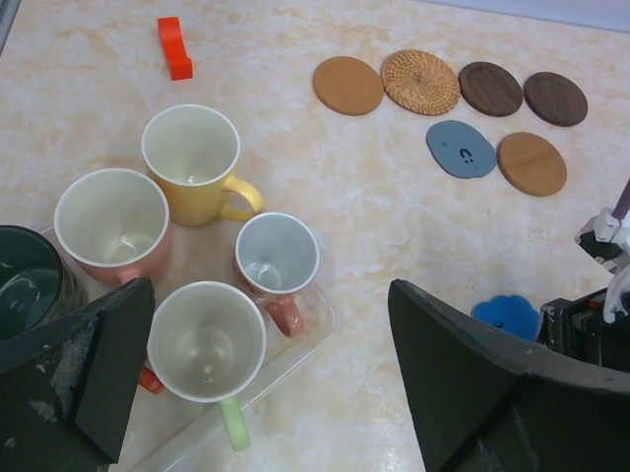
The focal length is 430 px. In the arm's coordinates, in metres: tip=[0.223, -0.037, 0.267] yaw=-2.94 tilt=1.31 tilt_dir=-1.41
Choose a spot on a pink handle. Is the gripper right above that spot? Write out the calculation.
Pink handle: pixel (283, 309)
Spot straight below the gripper: (230, 374)
Error right in the picture ≈ 0.039 m
Error up in the picture ≈ 0.045 m
Picture right, in the arm's axes = (cos(yaw), sin(yaw)) = (cos(-2.94), sin(-2.94)) = (-0.980, -0.200)
Picture up, in the arm's axes = (-sin(yaw), cos(yaw)) = (0.200, -0.980)
Move = error right × picture right + error up × picture up = 0.039 × (-0.980, -0.200) + 0.045 × (0.200, -0.980) = (-0.029, -0.052) m
New position = tip + move = (0.223, -0.037) + (-0.029, -0.052) = (0.194, -0.089) m
Distance to move = √((-0.029)² + (-0.052)²) = 0.060 m
Lined up (within 0.02 m)? 0.060 ≥ 0.02, so no
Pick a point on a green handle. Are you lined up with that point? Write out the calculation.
Green handle: pixel (230, 408)
Spot straight below the gripper: (230, 374)
Error right in the picture ≈ -0.001 m
Error up in the picture ≈ -0.030 m
Picture right, in the arm's axes = (cos(yaw), sin(yaw)) = (cos(-2.94), sin(-2.94)) = (-0.980, -0.200)
Picture up, in the arm's axes = (-sin(yaw), cos(yaw)) = (0.200, -0.980)
Move = error right × picture right + error up × picture up = -0.001 × (-0.980, -0.200) + (-0.030) × (0.200, -0.980) = (-0.005, 0.030) m
New position = tip + move = (0.223, -0.037) + (-0.005, 0.030) = (0.218, -0.007) m
Distance to move = √((-0.005)² + 0.030²) = 0.030 m
Lined up (within 0.02 m)? 0.030 ≥ 0.02, so no
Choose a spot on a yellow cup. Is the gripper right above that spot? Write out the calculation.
Yellow cup: pixel (189, 137)
Spot straight below the gripper: (230, 374)
Error right in the picture ≈ -0.047 m
Error up in the picture ≈ 0.200 m
Picture right, in the arm's axes = (cos(yaw), sin(yaw)) = (cos(-2.94), sin(-2.94)) = (-0.980, -0.200)
Picture up, in the arm's axes = (-sin(yaw), cos(yaw)) = (0.200, -0.980)
Move = error right × picture right + error up × picture up = -0.047 × (-0.980, -0.200) + 0.200 × (0.200, -0.980) = (0.086, -0.187) m
New position = tip + move = (0.223, -0.037) + (0.086, -0.187) = (0.309, -0.224) m
Distance to move = √(0.086² + (-0.187)²) = 0.206 m
Lined up (within 0.02 m)? 0.206 ≥ 0.02, so no
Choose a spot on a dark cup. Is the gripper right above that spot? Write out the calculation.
Dark cup: pixel (1, 287)
Spot straight below the gripper: (230, 374)
Error right in the picture ≈ -0.199 m
Error up in the picture ≈ 0.067 m
Picture right, in the arm's axes = (cos(yaw), sin(yaw)) = (cos(-2.94), sin(-2.94)) = (-0.980, -0.200)
Picture up, in the arm's axes = (-sin(yaw), cos(yaw)) = (0.200, -0.980)
Move = error right × picture right + error up × picture up = -0.199 × (-0.980, -0.200) + 0.067 × (0.200, -0.980) = (0.208, -0.026) m
New position = tip + move = (0.223, -0.037) + (0.208, -0.026) = (0.431, -0.063) m
Distance to move = √(0.208² + (-0.026)²) = 0.210 m
Lined up (within 0.02 m)? 0.210 ≥ 0.02, so no
